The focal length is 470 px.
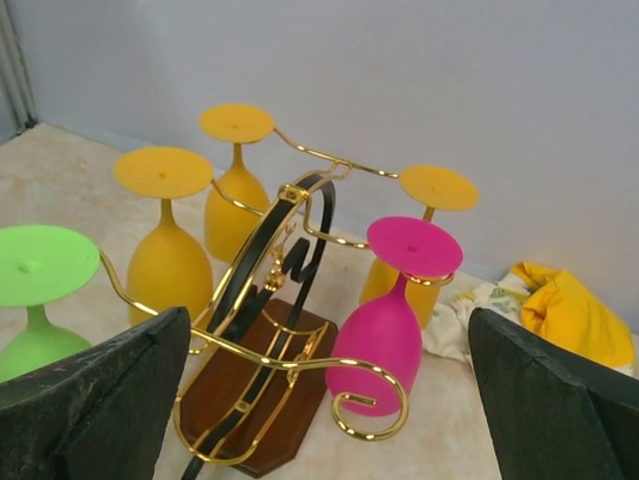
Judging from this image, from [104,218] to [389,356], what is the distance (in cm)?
51.2

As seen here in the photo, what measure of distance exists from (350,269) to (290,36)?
0.338m

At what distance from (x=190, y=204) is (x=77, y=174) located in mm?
193

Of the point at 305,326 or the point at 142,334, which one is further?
the point at 305,326

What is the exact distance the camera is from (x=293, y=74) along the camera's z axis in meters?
0.674

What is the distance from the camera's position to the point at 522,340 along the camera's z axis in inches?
4.25

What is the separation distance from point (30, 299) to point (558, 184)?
24.42 inches

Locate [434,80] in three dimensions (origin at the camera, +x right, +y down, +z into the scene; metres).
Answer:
(0.151, -0.207, 0.607)

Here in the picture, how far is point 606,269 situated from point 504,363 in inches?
26.77

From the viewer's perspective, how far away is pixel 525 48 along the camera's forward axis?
0.545 m

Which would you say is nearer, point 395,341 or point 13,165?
point 395,341

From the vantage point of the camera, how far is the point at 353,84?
0.650m

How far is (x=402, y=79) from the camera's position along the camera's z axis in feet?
2.041

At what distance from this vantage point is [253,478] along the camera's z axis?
0.470m

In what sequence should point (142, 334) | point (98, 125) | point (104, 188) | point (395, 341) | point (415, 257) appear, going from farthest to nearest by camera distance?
point (98, 125)
point (104, 188)
point (395, 341)
point (415, 257)
point (142, 334)

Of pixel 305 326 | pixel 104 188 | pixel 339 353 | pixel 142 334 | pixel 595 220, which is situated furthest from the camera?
pixel 104 188

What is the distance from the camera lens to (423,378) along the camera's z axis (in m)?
0.584

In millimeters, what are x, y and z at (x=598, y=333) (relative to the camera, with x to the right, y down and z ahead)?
(361, 120, 582)

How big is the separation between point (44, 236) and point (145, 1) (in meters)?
0.521

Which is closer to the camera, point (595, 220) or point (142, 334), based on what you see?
point (142, 334)

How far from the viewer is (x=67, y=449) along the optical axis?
0.272 ft

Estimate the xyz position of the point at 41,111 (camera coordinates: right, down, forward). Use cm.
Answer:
(-51.4, -23.7, 88.9)

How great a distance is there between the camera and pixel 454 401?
56.6 centimetres
